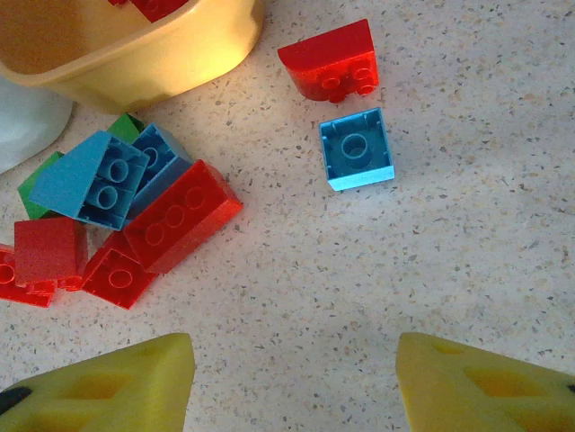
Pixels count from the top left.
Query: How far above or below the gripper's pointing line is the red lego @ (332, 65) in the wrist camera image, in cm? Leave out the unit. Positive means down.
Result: -6.4
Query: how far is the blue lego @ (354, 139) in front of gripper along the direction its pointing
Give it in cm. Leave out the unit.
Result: 10.7
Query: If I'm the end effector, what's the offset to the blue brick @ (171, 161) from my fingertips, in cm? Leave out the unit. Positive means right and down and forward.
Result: -7.0, -1.3, 12.8
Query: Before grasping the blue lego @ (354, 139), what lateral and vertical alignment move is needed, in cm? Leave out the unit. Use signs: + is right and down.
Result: 3.1, -3.0
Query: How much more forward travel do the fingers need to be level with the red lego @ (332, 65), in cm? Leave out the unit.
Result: 12.0
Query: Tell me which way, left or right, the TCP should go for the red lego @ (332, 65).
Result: right
